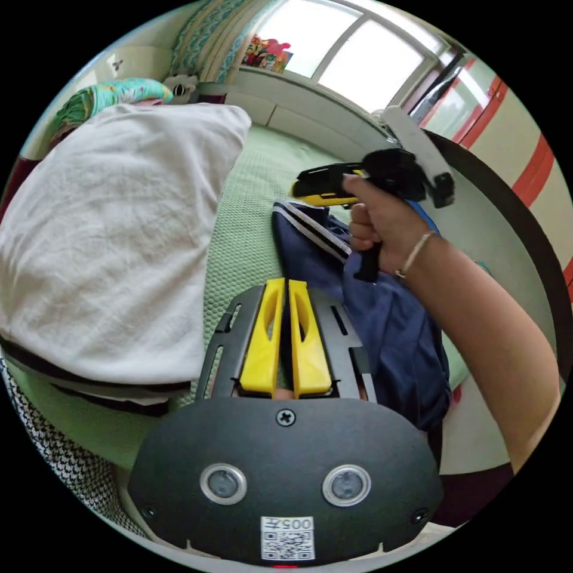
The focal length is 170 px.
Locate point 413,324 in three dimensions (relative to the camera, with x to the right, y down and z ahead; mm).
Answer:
(318, 83, 349)

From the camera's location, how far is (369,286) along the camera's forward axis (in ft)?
1.161

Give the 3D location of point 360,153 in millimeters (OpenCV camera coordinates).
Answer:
(687, -1314, 1189)

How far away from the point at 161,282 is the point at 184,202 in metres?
0.077

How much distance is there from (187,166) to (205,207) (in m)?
0.049

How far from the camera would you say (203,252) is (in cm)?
15.1

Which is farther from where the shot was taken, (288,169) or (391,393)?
(288,169)

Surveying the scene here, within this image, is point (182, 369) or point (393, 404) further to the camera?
point (393, 404)

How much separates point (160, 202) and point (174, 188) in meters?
0.019

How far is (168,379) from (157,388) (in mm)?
17

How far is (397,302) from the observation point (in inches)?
14.32

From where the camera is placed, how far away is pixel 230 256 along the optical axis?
0.252 metres

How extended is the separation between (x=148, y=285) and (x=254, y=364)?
0.104 m

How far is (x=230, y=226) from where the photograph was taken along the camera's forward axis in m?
0.280

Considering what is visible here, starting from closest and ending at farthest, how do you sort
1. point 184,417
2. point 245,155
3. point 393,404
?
point 184,417
point 393,404
point 245,155

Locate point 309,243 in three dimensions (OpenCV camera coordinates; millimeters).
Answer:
(42, -94, 320)

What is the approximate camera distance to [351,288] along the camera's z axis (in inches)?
12.85

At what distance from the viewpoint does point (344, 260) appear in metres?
0.333

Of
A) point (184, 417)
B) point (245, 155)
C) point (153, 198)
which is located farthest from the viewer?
point (245, 155)

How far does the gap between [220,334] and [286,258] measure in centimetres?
21.9

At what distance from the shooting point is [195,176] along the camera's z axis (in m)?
0.127

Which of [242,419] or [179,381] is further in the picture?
[179,381]

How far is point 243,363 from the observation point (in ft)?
0.233
